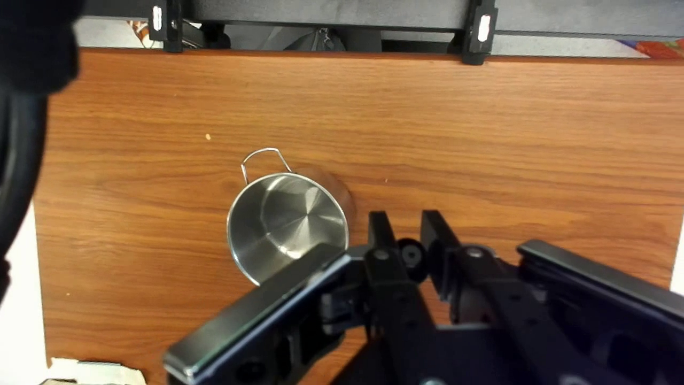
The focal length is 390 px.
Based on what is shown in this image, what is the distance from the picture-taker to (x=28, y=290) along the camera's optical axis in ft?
1.406

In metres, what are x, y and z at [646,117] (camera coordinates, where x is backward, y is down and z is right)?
(-0.323, -0.063, 0.250)

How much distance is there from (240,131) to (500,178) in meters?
0.242

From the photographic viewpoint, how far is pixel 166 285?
1.333 ft

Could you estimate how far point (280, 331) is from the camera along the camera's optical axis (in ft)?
0.316

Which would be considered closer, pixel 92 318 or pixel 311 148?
pixel 311 148

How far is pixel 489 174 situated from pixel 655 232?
14.8cm

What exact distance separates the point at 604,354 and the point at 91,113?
0.442m

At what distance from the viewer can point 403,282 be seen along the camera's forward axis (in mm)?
109

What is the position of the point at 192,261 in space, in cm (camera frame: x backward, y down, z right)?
(-39.8, 6.9, -15.2)

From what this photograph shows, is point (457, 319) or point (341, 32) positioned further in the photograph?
point (341, 32)

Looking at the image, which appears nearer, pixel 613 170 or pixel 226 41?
pixel 613 170

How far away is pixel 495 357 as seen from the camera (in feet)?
0.287

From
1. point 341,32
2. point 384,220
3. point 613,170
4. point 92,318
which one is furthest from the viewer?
point 92,318

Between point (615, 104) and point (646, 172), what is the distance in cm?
6.4

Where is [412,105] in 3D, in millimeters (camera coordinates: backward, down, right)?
(-344, -78, 62)

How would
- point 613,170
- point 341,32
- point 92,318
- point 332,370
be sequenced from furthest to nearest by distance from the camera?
point 92,318 → point 341,32 → point 613,170 → point 332,370

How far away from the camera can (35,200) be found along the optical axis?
1.345ft

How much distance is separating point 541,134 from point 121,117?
0.389 meters

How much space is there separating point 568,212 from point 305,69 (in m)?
0.263

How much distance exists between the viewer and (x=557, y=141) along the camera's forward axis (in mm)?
334

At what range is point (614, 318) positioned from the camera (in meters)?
0.100

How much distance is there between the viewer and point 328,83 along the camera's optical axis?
1.150ft
